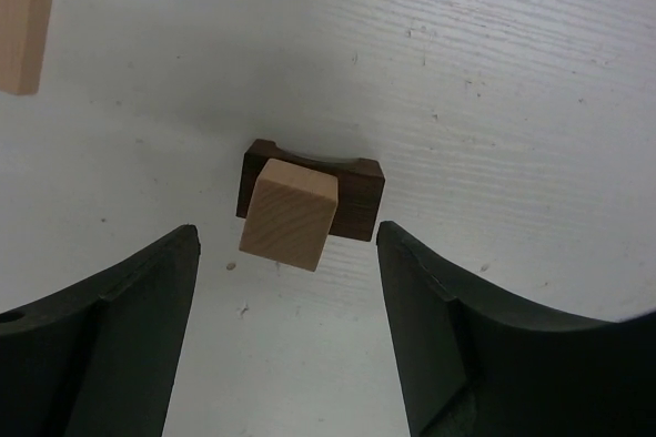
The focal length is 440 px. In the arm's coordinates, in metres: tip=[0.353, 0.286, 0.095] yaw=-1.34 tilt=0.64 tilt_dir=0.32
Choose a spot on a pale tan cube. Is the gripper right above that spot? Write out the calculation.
Pale tan cube: at (290, 213)
Going straight down, the gripper lands at: (289, 224)
Gap right in the image ≈ 0.001 m
Gap up in the image ≈ 0.004 m
Image right, in the arm's axes = (cos(yaw), sin(yaw)) = (cos(-1.34), sin(-1.34)) = (0.229, -0.973)
Image up, in the arm's axes = (-sin(yaw), cos(yaw)) = (0.973, 0.229)
Move = gap right × image right + gap up × image up = 0.001 × (0.229, -0.973) + 0.004 × (0.973, 0.229) = (0.004, 0.000) m
New position = tip + move = (0.353, 0.286) + (0.004, 0.000) = (0.357, 0.286) m
Distance to move = √(0.004² + 0.000²) = 0.004 m
Lined up (within 0.02 m)? 0.004 < 0.02, so yes
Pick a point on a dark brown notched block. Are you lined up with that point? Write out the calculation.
Dark brown notched block: at (361, 196)
Going straight down, the gripper lands at: (289, 224)
Gap right in the image ≈ 0.027 m
Gap up in the image ≈ 0.002 m
Image right, in the arm's axes = (cos(yaw), sin(yaw)) = (cos(-1.34), sin(-1.34)) = (0.229, -0.973)
Image up, in the arm's axes = (-sin(yaw), cos(yaw)) = (0.973, 0.229)
Move = gap right × image right + gap up × image up = 0.027 × (0.229, -0.973) + 0.002 × (0.973, 0.229) = (0.008, -0.026) m
New position = tip + move = (0.353, 0.286) + (0.008, -0.026) = (0.361, 0.260) m
Distance to move = √(0.008² + (-0.026)²) = 0.027 m
Lined up (within 0.02 m)? 0.027 ≥ 0.02, so no
